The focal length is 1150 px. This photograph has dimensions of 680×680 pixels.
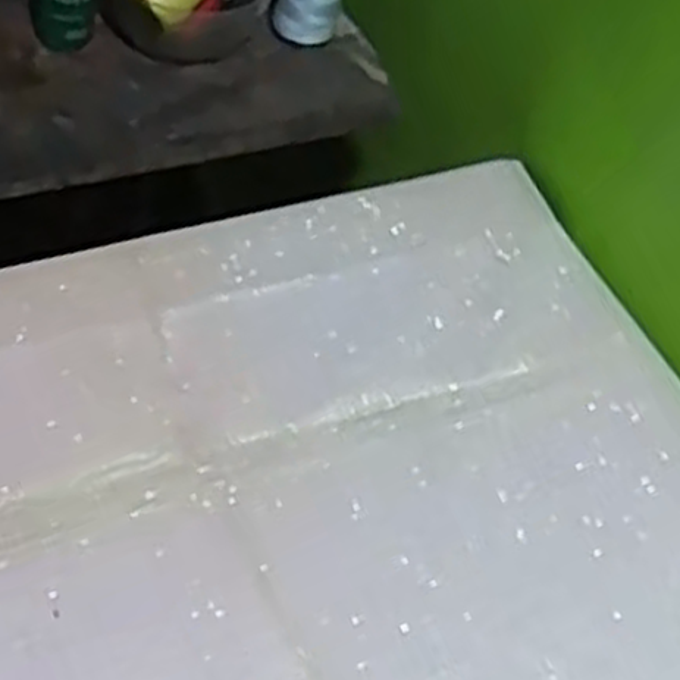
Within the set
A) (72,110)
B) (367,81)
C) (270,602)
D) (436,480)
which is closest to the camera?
(270,602)

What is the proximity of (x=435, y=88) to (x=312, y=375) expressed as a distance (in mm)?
272

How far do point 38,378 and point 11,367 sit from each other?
0.017 m

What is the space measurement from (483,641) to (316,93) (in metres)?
0.391

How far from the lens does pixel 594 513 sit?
2.086ft

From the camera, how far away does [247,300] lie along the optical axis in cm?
66.8

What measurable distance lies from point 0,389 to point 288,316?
17.0 cm

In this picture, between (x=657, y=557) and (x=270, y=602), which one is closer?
(x=270, y=602)

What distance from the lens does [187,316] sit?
0.648m

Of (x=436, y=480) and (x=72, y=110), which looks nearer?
(x=436, y=480)

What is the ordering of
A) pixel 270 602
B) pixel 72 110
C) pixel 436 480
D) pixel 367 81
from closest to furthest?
pixel 270 602 → pixel 436 480 → pixel 72 110 → pixel 367 81

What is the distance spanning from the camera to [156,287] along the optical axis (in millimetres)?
651

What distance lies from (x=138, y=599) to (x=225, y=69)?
399mm

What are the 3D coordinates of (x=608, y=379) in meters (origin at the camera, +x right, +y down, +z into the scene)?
(0.149, 0.022, 0.691)

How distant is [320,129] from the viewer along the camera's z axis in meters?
0.794

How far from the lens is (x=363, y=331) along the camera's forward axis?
2.212 ft

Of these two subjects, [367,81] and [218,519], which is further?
[367,81]

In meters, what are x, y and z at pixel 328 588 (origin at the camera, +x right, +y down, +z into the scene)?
(-0.007, 0.122, 0.579)

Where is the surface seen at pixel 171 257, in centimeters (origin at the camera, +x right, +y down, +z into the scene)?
(-9.9, -4.8, 66.9)

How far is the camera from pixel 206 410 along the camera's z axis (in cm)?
61.9

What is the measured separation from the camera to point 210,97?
76.7 cm

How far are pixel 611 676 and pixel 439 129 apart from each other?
383mm

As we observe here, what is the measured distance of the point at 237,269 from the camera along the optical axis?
67.6cm
